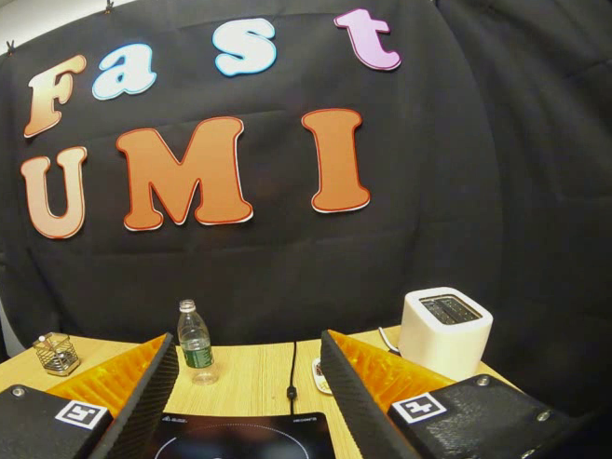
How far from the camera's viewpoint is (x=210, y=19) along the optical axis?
669 mm

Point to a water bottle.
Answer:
(194,348)

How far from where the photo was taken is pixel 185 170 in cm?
71.8

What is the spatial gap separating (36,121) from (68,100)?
6.31 inches

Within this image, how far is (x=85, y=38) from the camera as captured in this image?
0.61 metres

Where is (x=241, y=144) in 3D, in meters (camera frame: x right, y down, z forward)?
(-0.162, -0.251, 0.729)

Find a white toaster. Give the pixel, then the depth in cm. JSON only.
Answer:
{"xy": [447, 335], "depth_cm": 42.0}

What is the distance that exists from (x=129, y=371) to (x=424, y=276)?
0.91 meters

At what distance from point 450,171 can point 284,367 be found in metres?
0.76

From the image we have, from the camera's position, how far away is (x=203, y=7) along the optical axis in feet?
2.17

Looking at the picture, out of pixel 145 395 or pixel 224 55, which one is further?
pixel 224 55

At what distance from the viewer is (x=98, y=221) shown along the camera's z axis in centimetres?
70.9

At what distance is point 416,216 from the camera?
83.6 cm

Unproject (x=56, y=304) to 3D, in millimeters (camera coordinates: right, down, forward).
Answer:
(-869, 343, 750)

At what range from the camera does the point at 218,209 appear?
754mm

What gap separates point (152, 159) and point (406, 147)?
2.348ft

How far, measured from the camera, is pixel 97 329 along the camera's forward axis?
0.78 metres

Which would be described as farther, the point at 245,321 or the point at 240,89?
the point at 245,321
